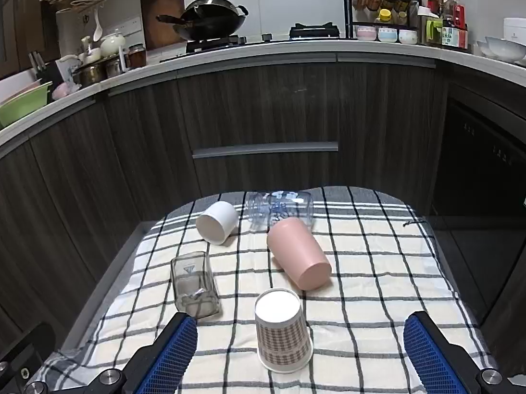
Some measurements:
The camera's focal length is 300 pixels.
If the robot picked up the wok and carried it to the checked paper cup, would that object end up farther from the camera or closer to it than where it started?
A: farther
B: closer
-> B
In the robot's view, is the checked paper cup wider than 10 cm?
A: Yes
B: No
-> B
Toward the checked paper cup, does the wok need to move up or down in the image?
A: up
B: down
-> B
